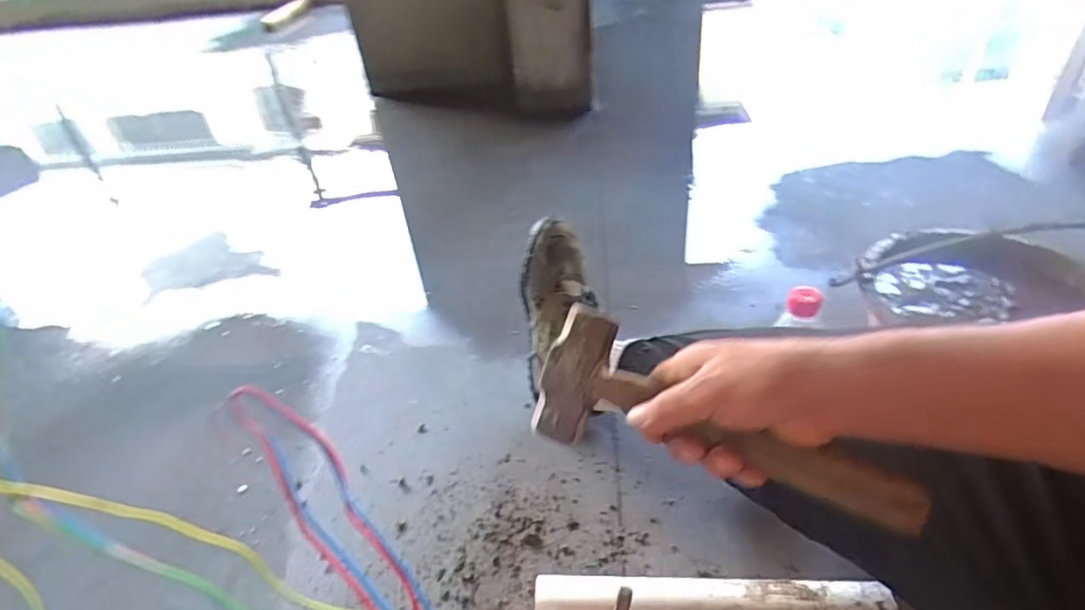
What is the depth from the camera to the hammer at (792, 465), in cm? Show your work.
Edge pixels: (549, 347), (920, 533)
Actual size parallel to the image plane ≈ 29.1 cm
Size in pixels = √((920 − 549)² + (533 − 347)²) = 415 px
Focal length ≈ 580 px
Distance = focal length × actual size / size in pixels = 580 × 29.1 / 415 = 40.7 cm
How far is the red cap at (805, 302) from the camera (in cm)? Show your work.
Edge pixels: (785, 301), (823, 301)
Actual size parallel to the image plane ≈ 3.9 cm
Size in pixels = 823 − 785 = 38 px
Distance = focal length × actual size / size in pixels = 580 × 3.9 / 38 = 59.5 cm
